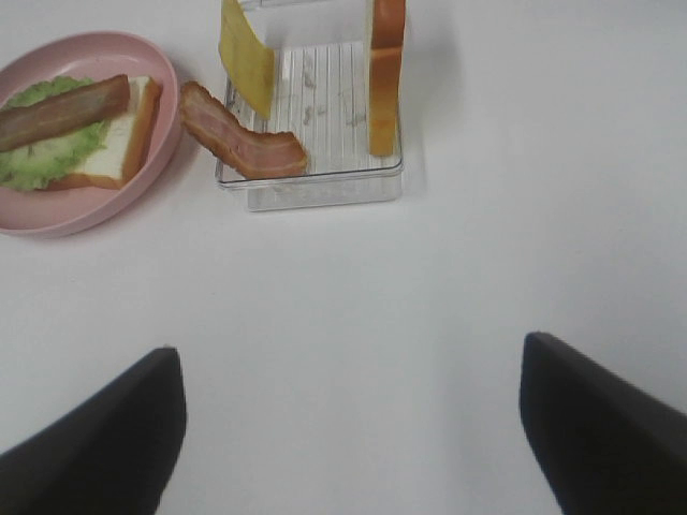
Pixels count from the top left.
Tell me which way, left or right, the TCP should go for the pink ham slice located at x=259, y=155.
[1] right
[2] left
[2]

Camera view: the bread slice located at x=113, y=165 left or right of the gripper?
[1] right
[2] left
[2]

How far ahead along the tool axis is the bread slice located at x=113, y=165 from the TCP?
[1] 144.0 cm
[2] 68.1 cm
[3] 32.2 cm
[3]

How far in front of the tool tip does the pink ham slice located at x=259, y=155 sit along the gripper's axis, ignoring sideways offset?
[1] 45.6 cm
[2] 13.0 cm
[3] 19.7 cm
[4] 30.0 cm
[4]

